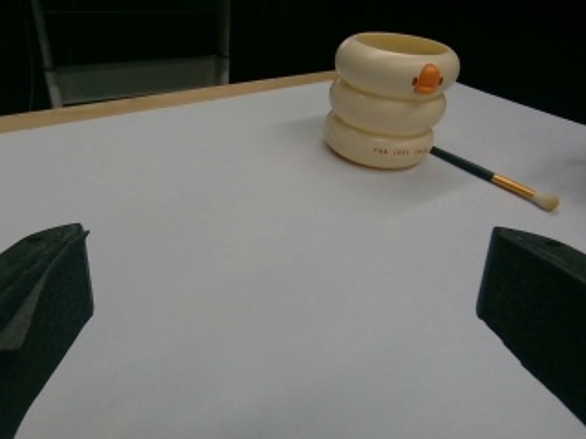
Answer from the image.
how wide the cream ribbed holder is? Answer in centimetres.
Answer:
9.7 cm
How far does the brush lie from the point of view of this shot? Answer in centimetres.
Answer:
32.2 cm
